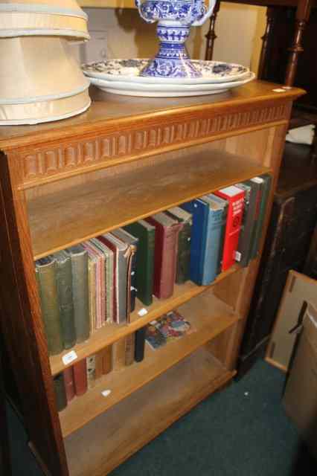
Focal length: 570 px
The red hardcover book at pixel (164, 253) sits 5 feet from the camera.
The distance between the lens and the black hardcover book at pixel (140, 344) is 6 feet.
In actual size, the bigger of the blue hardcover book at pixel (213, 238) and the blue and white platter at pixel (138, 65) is the blue and white platter.
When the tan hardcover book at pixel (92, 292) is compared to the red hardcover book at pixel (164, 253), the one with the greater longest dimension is the red hardcover book.
